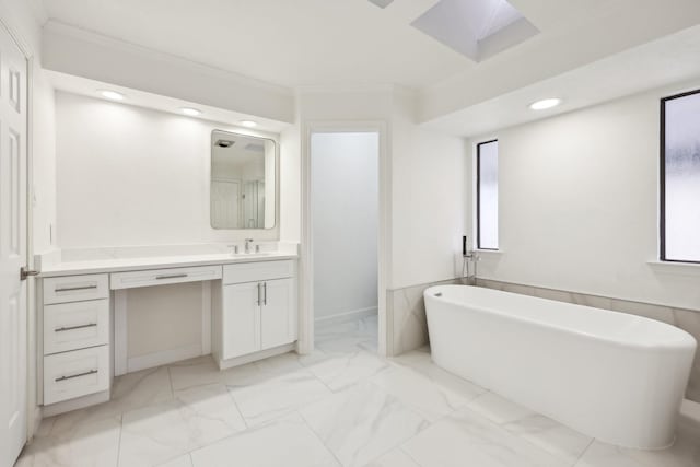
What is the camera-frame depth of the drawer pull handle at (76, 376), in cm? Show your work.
Edges: (54, 380), (97, 370)
Physical size across the line of sight ≈ 27.4 cm
Size in pixels = √((97 − 54)² + (380 − 370)²) = 44 px
Focal length ≈ 310 px
Depth = focal length × physical size ÷ size in pixels = 310 × 27.4 ÷ 44 = 193.0 cm
